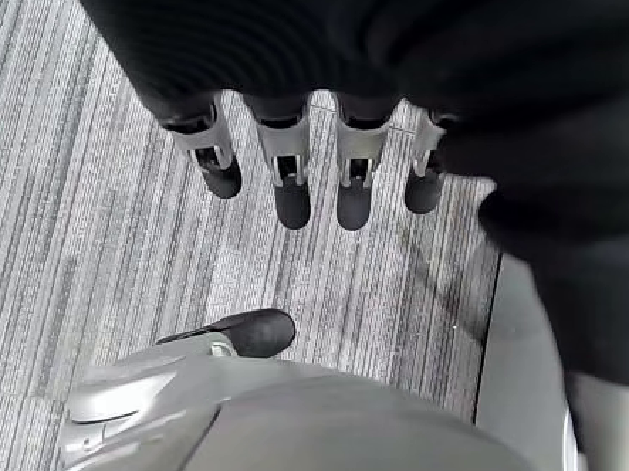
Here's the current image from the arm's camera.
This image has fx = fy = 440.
**Question:** What's the depth of the point at (108,237) in this frame?
(A) 80.4 centimetres
(B) 123.9 centimetres
(C) 52.2 centimetres
**Answer:** (C)

**Question:** What's the depth of the point at (185,274) in this frame?
(A) 52.7 centimetres
(B) 91.3 centimetres
**Answer:** (A)

**Question:** What's the depth of the point at (395,258) in this frame?
(A) 110.1 centimetres
(B) 56.2 centimetres
(C) 28.7 centimetres
**Answer:** (B)

**Question:** What's the depth of the point at (389,51) in this frame?
(A) 10.5 centimetres
(B) 6.4 centimetres
**Answer:** (B)

**Question:** What's the depth of the point at (183,431) in this frame?
(A) 12.7 centimetres
(B) 23.7 centimetres
**Answer:** (A)

